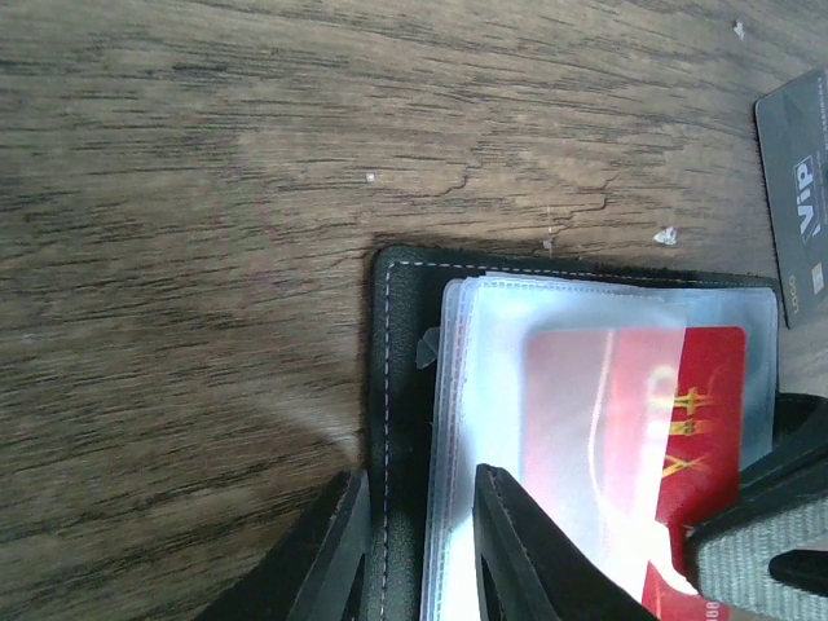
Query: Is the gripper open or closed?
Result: The gripper is open, with a gap between its two black fingertips.
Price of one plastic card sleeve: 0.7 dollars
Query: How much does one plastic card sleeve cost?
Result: 0.7 dollars
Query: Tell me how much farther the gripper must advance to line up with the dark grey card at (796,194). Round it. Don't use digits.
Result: Eleven centimetres
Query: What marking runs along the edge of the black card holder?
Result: A line of pale stitching runs along its edge.
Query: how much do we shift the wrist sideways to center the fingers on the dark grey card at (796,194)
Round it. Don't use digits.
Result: Right by fourteen centimetres
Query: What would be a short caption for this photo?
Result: Gripper over a card holder with plastic sleeves
